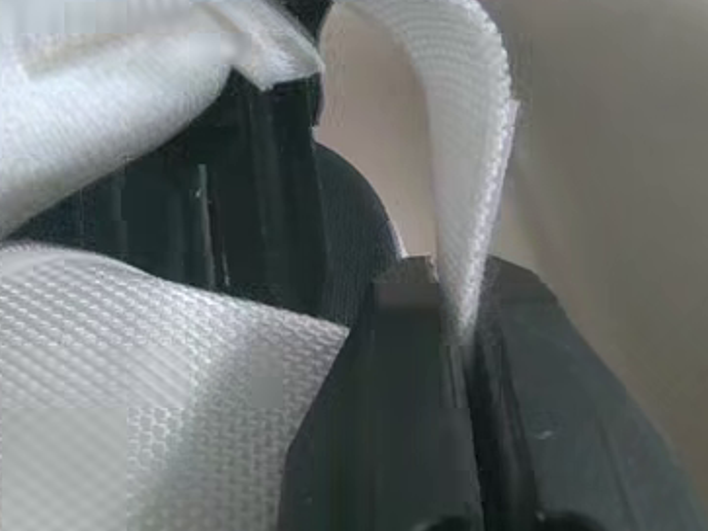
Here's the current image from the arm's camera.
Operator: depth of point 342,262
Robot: ~11.9 centimeters
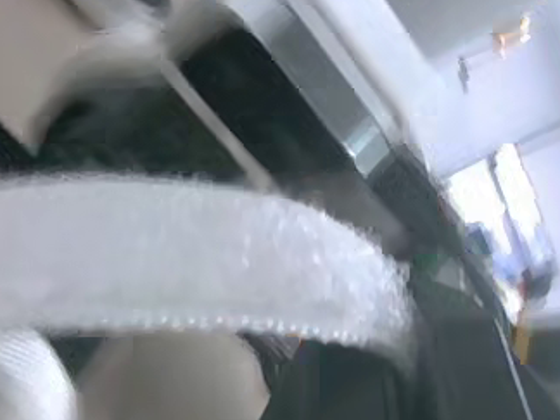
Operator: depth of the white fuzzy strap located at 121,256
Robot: ~6.1 centimeters
